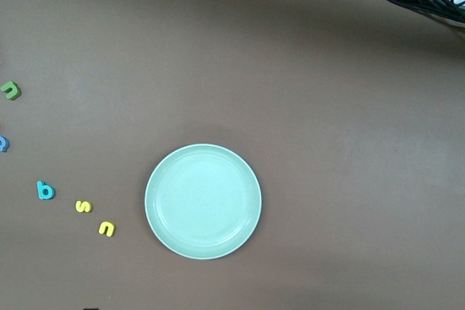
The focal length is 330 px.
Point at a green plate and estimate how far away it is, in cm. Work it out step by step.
Pixel: (203, 201)
Edge pixels: (144, 201), (261, 201)
Size in the image = 261 - 144 = 117 px
True size: about 19.9 cm
Depth = focal length * true size / size in the image = 330 * 19.9 / 117 = 56.1 cm
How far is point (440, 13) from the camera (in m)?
0.554
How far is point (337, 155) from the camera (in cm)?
58.0
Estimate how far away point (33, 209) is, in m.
0.575
